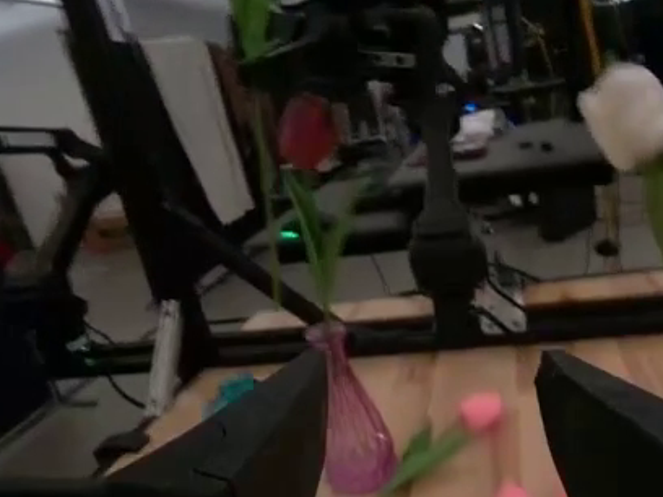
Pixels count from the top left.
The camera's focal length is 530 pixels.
<question>Suppose the frame were flipped horizontally; would the pink flower at x=483, y=406 then be leftward of the white flower at x=631, y=111?</question>
<answer>no</answer>
<question>If you number the objects in this photo along a horizontal line so that the white flower at x=631, y=111 gets a larger number than the pink flower at x=483, y=406, do you start counting from the left or right?</question>
<answer>left</answer>
